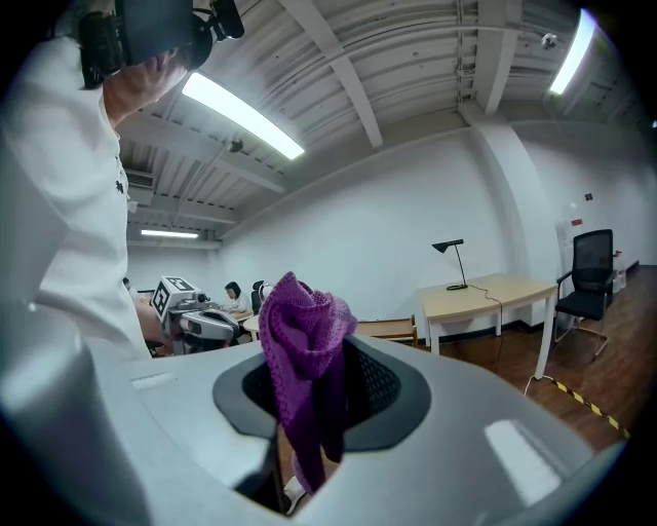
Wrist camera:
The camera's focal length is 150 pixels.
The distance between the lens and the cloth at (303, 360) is 0.08 meters.
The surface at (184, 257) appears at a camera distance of 2.72 meters.
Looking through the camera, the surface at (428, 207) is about 1.51 meters away.
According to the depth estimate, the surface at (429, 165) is 1.47 meters from the camera.
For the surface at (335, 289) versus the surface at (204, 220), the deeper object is the surface at (204, 220).
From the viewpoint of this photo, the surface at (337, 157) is 1.88 meters away.
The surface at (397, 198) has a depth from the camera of 1.66 meters.
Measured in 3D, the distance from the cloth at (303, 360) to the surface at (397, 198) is 1.94 meters.
